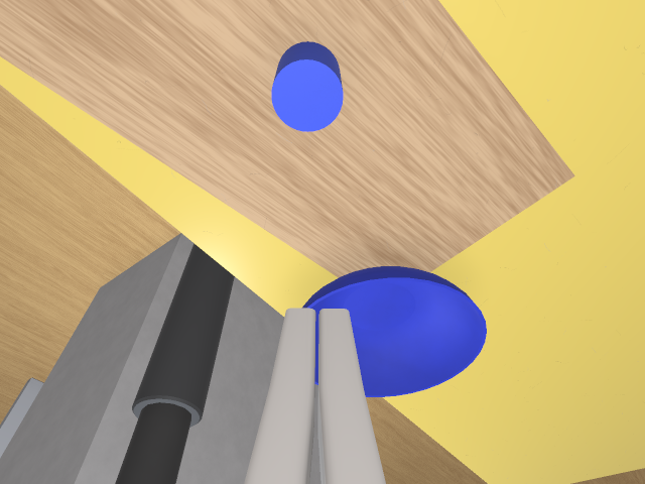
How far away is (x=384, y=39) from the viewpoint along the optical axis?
0.24 metres

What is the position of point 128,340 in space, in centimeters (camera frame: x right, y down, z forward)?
(-52.1, 26.4, 104.8)

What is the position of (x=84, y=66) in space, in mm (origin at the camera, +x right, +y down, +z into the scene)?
(-155, -114, 253)

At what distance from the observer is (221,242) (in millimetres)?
350

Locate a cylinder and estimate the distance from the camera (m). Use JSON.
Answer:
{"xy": [307, 87], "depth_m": 0.224}

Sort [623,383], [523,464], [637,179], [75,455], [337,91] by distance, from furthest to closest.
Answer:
[75,455] → [523,464] → [623,383] → [637,179] → [337,91]

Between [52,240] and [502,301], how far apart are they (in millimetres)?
1516

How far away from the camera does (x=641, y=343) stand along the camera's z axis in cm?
45.4

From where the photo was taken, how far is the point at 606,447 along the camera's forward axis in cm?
63.7

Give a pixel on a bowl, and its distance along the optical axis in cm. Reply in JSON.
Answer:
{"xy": [404, 327], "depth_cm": 42.3}

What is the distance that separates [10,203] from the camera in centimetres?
128.9

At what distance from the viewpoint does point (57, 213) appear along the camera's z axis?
131.6 centimetres

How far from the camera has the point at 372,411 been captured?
2221mm

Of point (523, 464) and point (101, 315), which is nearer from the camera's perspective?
point (523, 464)

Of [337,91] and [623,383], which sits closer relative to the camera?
[337,91]

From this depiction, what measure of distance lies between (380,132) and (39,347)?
6.909 ft

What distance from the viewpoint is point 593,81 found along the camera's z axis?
262 mm

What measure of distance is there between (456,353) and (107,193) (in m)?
1.24

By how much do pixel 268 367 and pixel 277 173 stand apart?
1.24 metres
